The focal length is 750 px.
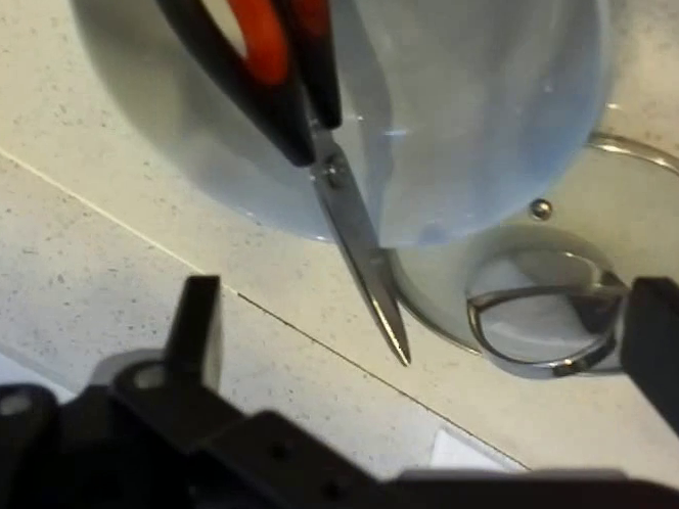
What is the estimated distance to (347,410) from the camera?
1.642 ft

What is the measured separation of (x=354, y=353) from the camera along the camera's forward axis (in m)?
0.501

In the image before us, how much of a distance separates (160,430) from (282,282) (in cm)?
36.0

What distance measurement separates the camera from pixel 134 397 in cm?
10.9

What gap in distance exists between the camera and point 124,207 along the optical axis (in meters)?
0.443

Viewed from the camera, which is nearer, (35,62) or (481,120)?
(481,120)

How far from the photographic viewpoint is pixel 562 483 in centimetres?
9.9

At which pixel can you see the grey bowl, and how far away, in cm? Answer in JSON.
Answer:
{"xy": [476, 44], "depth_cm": 29.4}

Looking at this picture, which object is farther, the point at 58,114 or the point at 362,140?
the point at 58,114

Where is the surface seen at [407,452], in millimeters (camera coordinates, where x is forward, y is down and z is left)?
(513, 132, -44)

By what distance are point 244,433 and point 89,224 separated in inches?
14.88

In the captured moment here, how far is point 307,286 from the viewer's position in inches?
18.07

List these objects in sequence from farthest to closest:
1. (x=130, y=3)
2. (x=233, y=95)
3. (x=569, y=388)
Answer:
(x=569, y=388), (x=130, y=3), (x=233, y=95)

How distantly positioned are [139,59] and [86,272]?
7.25 inches

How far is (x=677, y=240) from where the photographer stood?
0.347m

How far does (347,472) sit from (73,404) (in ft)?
0.161

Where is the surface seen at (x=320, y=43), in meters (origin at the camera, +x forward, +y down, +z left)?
(0.262, -0.075, 0.007)

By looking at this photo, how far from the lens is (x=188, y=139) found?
302 millimetres
